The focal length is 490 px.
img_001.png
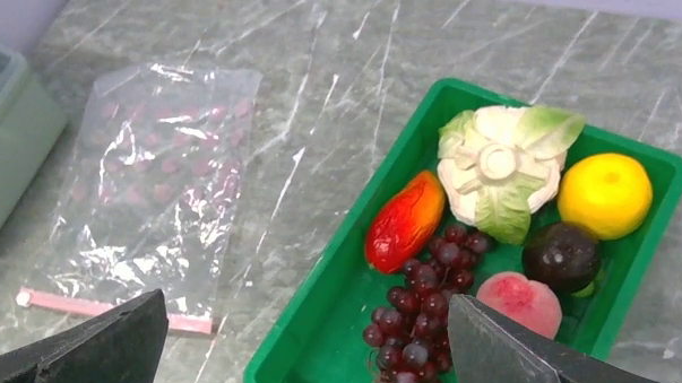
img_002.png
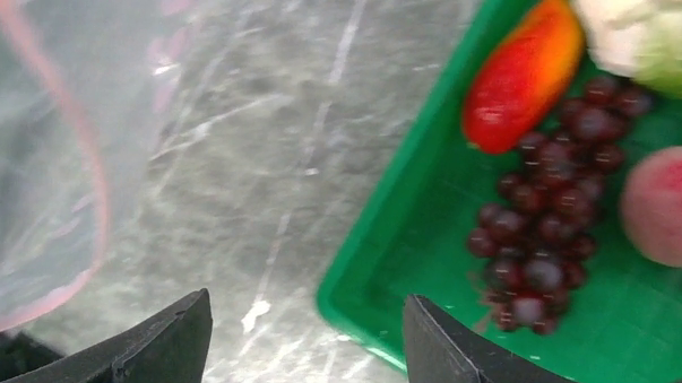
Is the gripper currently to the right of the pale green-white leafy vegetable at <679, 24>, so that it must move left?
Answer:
no
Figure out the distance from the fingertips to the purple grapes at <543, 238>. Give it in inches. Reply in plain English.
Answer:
The gap between the jaw tips and the purple grapes at <543, 238> is about 8.3 inches.
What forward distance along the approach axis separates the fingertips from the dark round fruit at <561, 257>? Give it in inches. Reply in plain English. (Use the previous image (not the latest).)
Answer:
Along the gripper's pointing direction, the dark round fruit at <561, 257> lies ahead of the fingertips by 7.0 inches.
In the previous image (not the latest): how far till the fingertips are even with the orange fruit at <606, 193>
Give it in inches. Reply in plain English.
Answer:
Depth-wise, along the approach, the orange fruit at <606, 193> lies in front of the fingers by 8.7 inches.
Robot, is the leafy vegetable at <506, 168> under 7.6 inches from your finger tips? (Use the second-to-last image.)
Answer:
no
